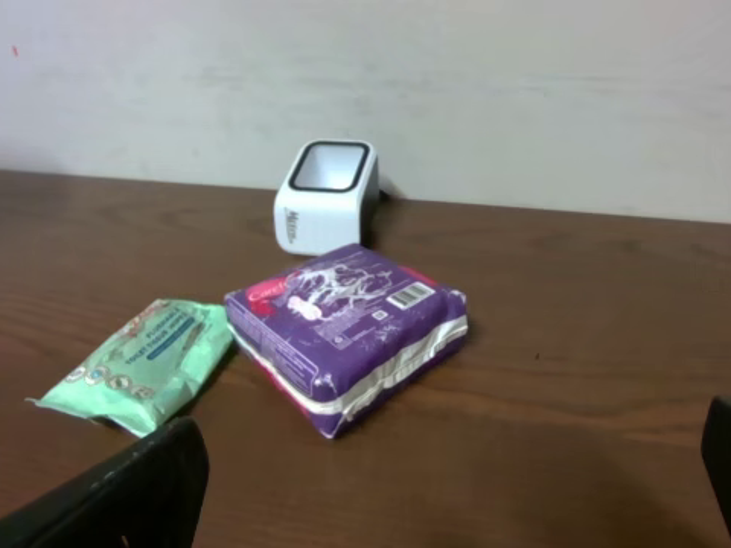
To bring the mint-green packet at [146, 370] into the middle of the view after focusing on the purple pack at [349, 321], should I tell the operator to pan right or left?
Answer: left
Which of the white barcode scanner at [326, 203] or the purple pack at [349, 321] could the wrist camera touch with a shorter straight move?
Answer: the purple pack
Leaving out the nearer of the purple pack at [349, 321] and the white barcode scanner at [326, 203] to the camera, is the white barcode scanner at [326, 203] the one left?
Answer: yes
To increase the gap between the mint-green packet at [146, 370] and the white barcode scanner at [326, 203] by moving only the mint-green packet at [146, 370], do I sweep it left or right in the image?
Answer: left
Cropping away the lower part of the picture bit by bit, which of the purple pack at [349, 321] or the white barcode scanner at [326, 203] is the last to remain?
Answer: the white barcode scanner
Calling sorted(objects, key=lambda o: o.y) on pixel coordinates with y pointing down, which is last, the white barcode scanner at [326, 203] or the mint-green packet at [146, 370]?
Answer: the mint-green packet
